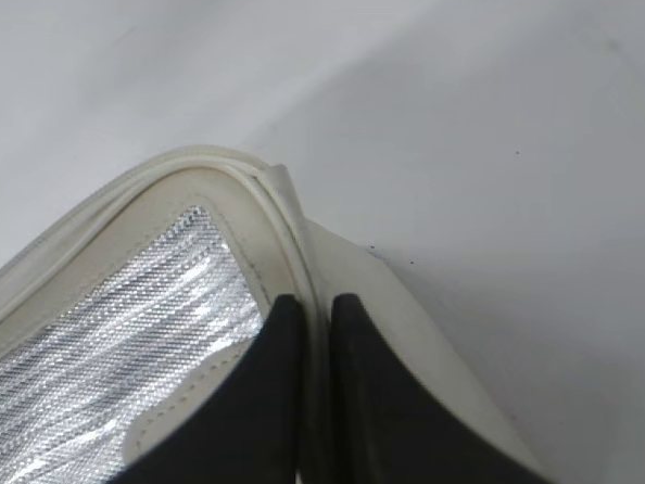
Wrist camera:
Work out how far the spot at column 593, row 270 is from the camera's viewpoint. [centimeters]
=> 19.9 centimetres
Guess how far the spot at column 348, row 391 is from the lens. [centimeters]
=> 8.3 centimetres
How do the spot at column 33, row 59 and the spot at column 453, row 130 compare, which is closer to the camera?
=> the spot at column 453, row 130
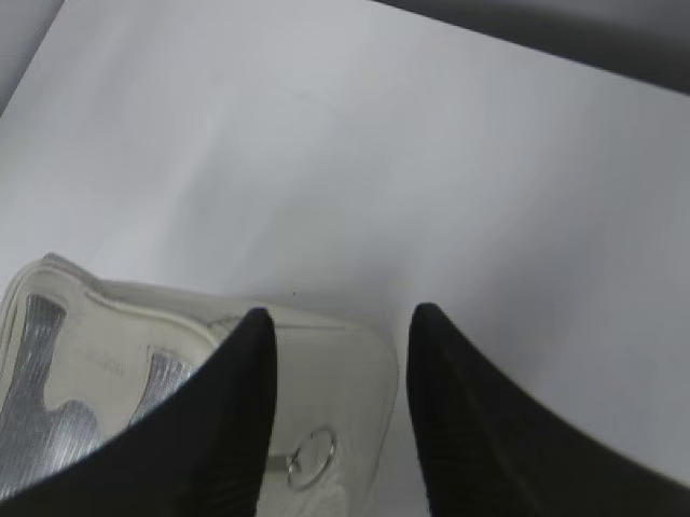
Work out how far the spot at column 230, row 414 is from the camera's viewpoint. [centimeters]
=> 7.9 centimetres
Guess how far the spot at column 232, row 410 is from the lens. [centimeters]
=> 8.1 centimetres
How do the spot at column 76, row 144 and the spot at column 25, row 101 compare, which is closer to the camera?
=> the spot at column 76, row 144
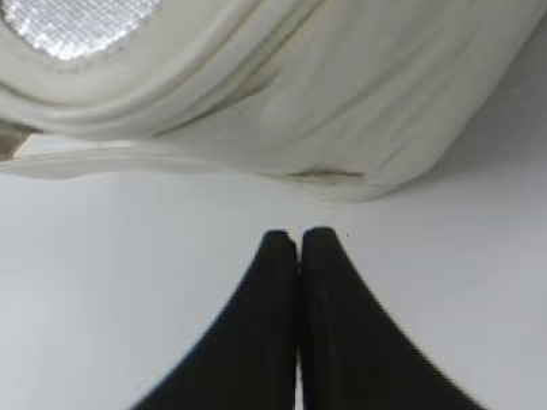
Work out how far the spot at column 31, row 309 is from the camera's viewpoint. [centimeters]
=> 25.2 centimetres
Guess how far the spot at column 461, row 357 is from the lens. [centimeters]
=> 18.6 centimetres
How do the spot at column 443, row 160 and the spot at column 450, row 405 compare, which is closer to the camera?
=> the spot at column 450, row 405
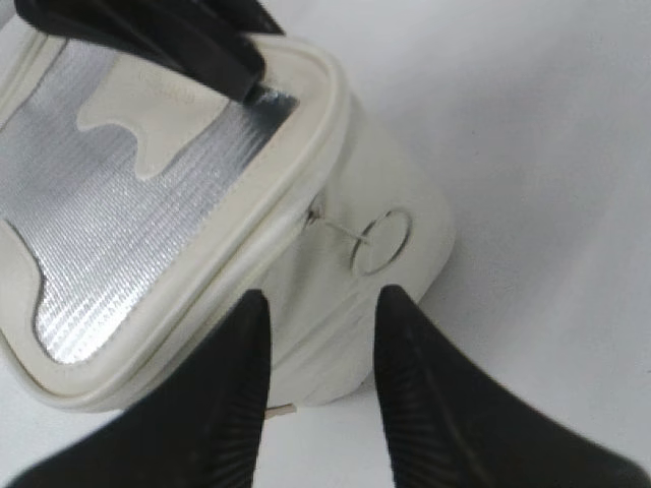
Work out how far the spot at column 397, row 107 is from the camera's viewpoint. [centimeters]
=> 27.0 centimetres
Guess how far the spot at column 623, row 195 is from the lens. [centimeters]
=> 20.1 centimetres
How do the spot at column 610, row 114 and the spot at column 538, row 21 compare, which is closer to the camera?
=> the spot at column 610, row 114
